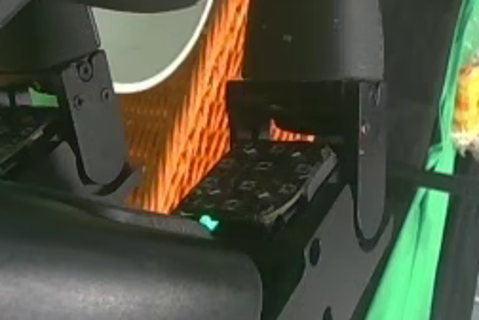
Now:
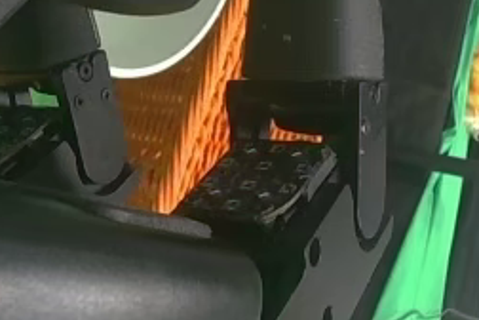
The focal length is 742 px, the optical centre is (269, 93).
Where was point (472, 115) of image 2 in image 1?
[458, 130]
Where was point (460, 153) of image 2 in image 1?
[447, 169]
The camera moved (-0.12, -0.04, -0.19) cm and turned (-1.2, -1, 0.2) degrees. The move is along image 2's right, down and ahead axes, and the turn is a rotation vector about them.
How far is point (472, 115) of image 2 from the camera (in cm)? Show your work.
In image 1: (458, 130)
Lens distortion: small
Without the rotation = (458, 130) rotated by (1.2, 1, -0.2) degrees = (472, 114)
Shift in y = 114 - 115 = -1 px, too small to triangulate
Depth ≈ 112.9 cm
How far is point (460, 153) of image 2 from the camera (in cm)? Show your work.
In image 1: (447, 169)
Lens distortion: small
Without the rotation = (447, 169) rotated by (1.2, 1, -0.2) degrees = (461, 153)
Shift in x = 461 - 460 = 1 px, too small to triangulate
Depth ≈ 109.1 cm
